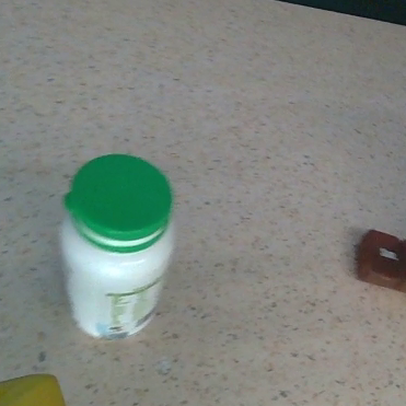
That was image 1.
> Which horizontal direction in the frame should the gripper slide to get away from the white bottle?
right
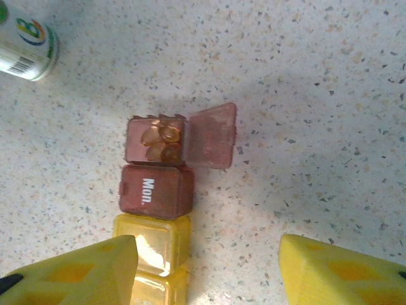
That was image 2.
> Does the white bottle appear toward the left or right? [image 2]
left
